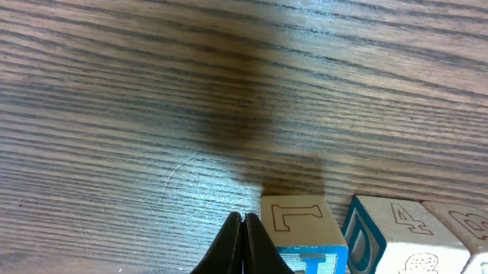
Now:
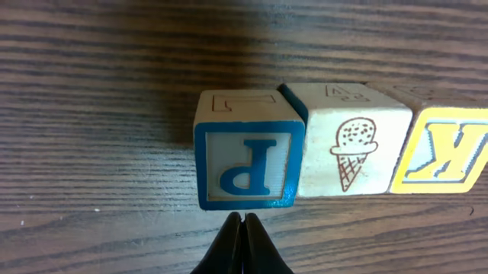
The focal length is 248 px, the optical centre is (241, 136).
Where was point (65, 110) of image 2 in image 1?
[181, 195]
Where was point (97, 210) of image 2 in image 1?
[180, 269]
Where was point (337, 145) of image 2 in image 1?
[404, 269]
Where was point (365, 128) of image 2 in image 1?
[429, 260]
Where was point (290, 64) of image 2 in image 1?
[363, 182]
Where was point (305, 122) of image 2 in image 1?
[382, 249]
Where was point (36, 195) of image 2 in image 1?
[138, 252]
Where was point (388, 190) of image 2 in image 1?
out of view
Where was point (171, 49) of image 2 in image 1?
[272, 163]
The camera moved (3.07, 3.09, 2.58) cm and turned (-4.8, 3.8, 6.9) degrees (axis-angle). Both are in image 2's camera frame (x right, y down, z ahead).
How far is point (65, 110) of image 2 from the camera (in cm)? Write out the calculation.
Same point in image 1: (181, 195)
Lens distortion: small
Without the rotation = (181, 195) rotated by (4.8, -3.8, -6.9) degrees = (171, 182)
Parallax in x = 171 - 65 = 106 px
Pixels from centre = 171 - 241 = -70 px
Depth = (focal length × move right - pixels from centre × move ahead) / parallax = (248 × 3.07 - (-70) × 2.58) / 106 = (761.36 - (-180.6)) / 106 = 941.96 / 106 = 8.9 cm
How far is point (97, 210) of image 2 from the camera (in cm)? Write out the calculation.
Same point in image 1: (180, 269)
Lens distortion: small
Without the rotation = (180, 269) rotated by (4.8, -3.8, -6.9) degrees = (180, 252)
Parallax in x = 180 - 97 = 83 px
Pixels from centre = 180 - 241 = -61 px
Depth = (focal length × move right - pixels from centre × move ahead) / parallax = (248 × 3.07 - (-61) × 2.58) / 83 = (761.36 - (-157.38)) / 83 = 918.74 / 83 = 11.1 cm
